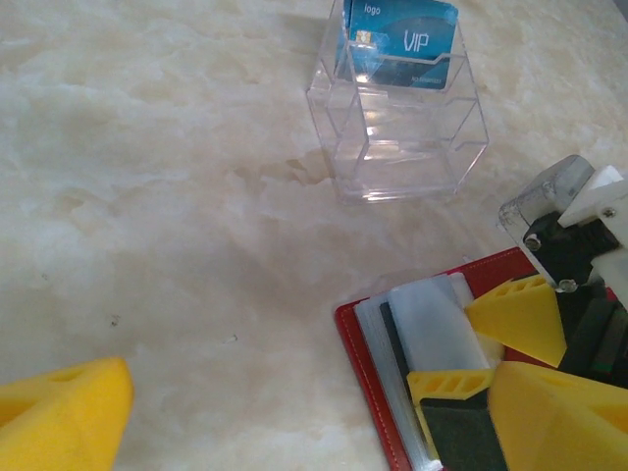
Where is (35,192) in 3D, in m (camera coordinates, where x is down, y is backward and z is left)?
(-0.023, -0.194, 0.138)

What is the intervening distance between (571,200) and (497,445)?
95 millimetres

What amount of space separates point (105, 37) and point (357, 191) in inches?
7.51

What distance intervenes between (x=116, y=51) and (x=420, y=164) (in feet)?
0.737

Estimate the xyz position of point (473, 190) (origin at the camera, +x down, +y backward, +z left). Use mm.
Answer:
(-39, -311, -134)

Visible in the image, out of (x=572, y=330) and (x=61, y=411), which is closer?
(x=61, y=411)

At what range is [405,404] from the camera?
0.210 meters

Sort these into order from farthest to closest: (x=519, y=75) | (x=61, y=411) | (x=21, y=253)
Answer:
(x=519, y=75) > (x=21, y=253) > (x=61, y=411)

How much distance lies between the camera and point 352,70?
9.27 inches

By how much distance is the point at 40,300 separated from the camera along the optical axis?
0.581ft

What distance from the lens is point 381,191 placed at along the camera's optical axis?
274mm

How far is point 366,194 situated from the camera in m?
0.269

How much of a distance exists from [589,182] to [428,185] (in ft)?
0.507

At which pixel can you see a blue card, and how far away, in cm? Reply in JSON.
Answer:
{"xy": [402, 44], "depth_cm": 26.4}

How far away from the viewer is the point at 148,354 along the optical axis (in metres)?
0.185

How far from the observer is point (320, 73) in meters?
0.298

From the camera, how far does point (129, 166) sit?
21.7 cm

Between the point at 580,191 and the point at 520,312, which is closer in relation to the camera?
the point at 580,191
